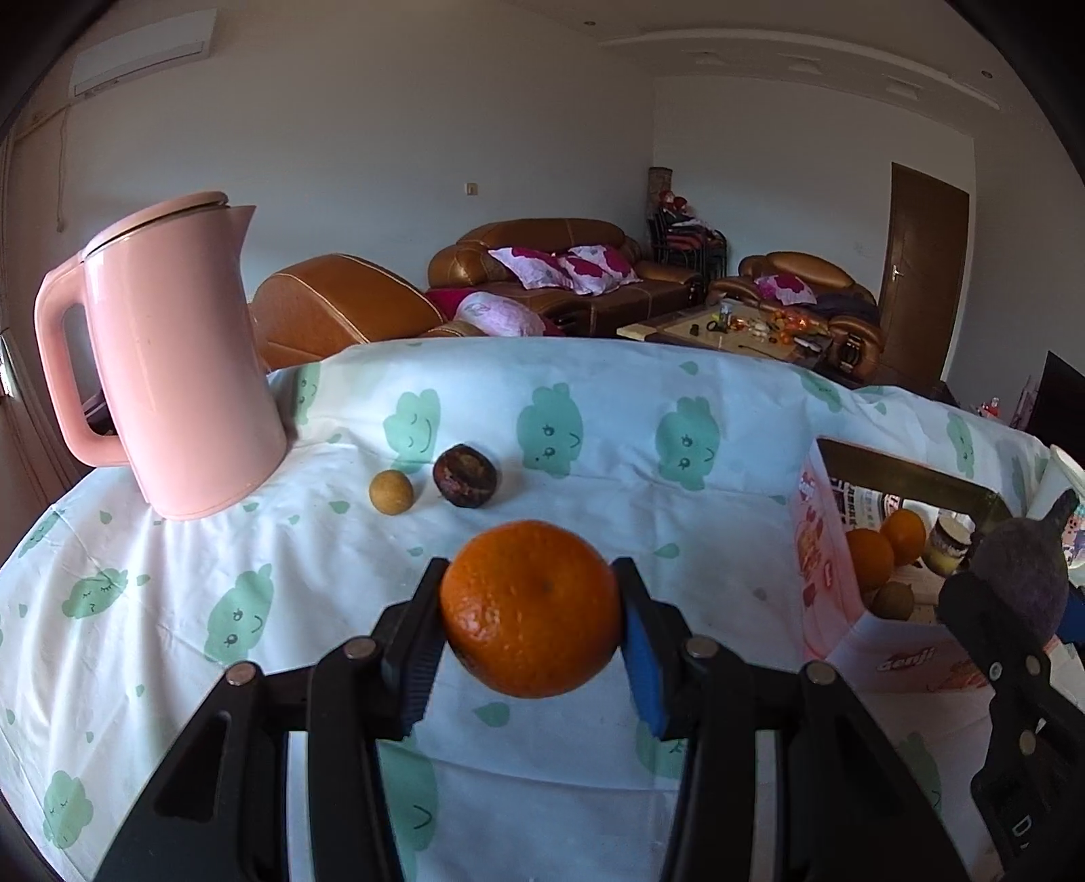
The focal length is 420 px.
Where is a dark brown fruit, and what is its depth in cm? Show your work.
Pixel: (465, 475)
Opposite edges: (442, 453), (488, 499)
Apparent size = √((488 − 442)² + (499 − 453)²) = 65 px
True size ≈ 3.7 cm
Depth = focal length × true size ÷ apparent size = 420 × 3.7 ÷ 65 = 23.9 cm
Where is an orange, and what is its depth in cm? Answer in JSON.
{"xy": [529, 598], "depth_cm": 8.7}
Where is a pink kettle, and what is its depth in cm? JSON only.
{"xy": [197, 326], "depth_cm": 18.8}
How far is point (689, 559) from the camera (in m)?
0.20
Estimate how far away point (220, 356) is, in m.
0.21
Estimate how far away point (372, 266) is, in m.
1.10
